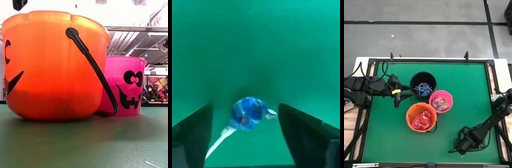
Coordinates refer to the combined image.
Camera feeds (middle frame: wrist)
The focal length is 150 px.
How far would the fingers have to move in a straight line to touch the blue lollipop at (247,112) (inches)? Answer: Roughly 0.3 in.
